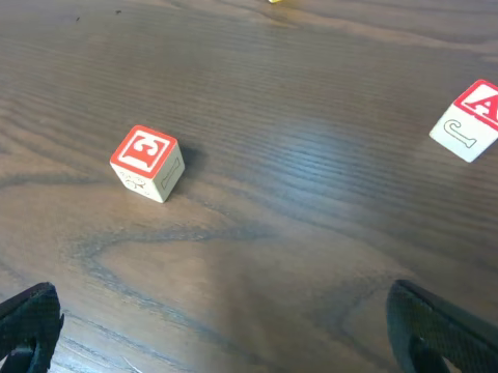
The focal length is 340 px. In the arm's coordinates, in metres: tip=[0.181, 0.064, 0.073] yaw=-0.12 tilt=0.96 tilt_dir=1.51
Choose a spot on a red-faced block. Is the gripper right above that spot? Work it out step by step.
Red-faced block: pixel (146, 163)
Spot straight below the gripper: (232, 339)
Offset right in the picture ≈ -0.045 m
Offset up in the picture ≈ 0.087 m
Picture right, in the arm's axes = (cos(yaw), sin(yaw)) = (cos(-0.12), sin(-0.12)) = (0.993, -0.120)
Picture up, in the arm's axes = (-sin(yaw), cos(yaw)) = (0.120, 0.993)
Move = offset right × picture right + offset up × picture up = -0.045 × (0.993, -0.120) + 0.087 × (0.120, 0.993) = (-0.034, 0.092) m
Target = tip + move = (0.181, 0.064) + (-0.034, 0.092) = (0.147, 0.156) m
Distance to move = √((-0.034)² + 0.092²) = 0.098 m
Lined up (within 0.02 m)? 0.098 ≥ 0.02, so no
